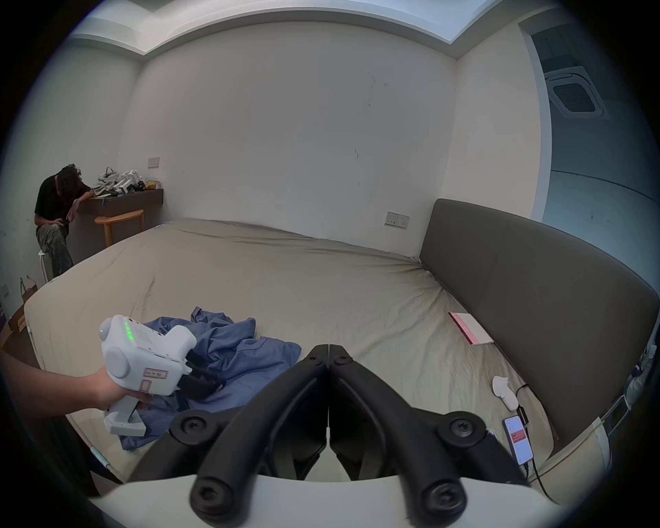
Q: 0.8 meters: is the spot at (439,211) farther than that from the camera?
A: Yes
